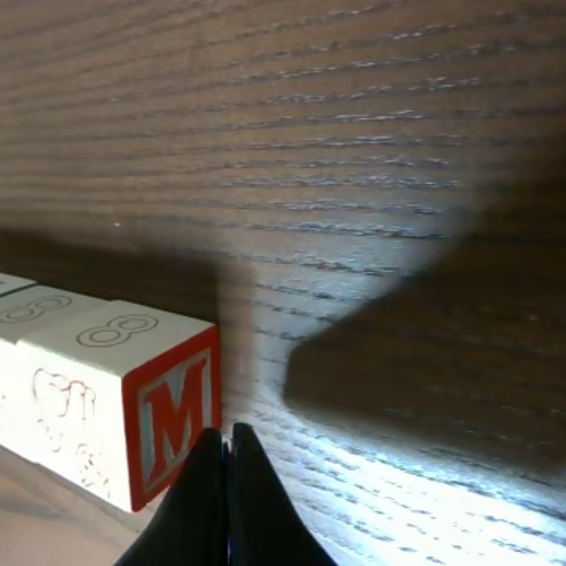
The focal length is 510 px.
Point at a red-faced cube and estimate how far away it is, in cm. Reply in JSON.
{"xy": [121, 363], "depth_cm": 9.3}
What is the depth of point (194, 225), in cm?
10.7
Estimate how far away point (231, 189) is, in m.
0.100
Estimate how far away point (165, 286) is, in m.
0.117
